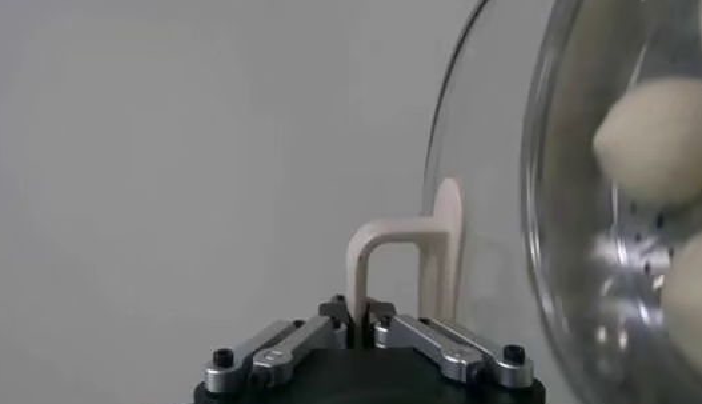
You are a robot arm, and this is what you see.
**Question:** The point at (199, 262) — depth?
**Answer:** 56.6cm

**Question:** How far is the point at (279, 138) from the point at (313, 272)?
**Answer:** 17.8cm

**Question:** Based on this photo, what's the distance between the point at (301, 176) and the point at (369, 146)?
**Answer:** 9.2cm

**Question:** Let me know whether the point at (96, 400) is farther from the camera than 30cm.
**Answer:** Yes

**Question:** In three-dimensional space, how far apart are the point at (199, 262) and the point at (0, 211)?
**Answer:** 27.2cm

**Question:** i need the depth for the point at (313, 272)
**Answer:** 57.0cm

**Question:** How far away does the point at (0, 211) sit from the point where this was shot?
**Answer:** 55.2cm

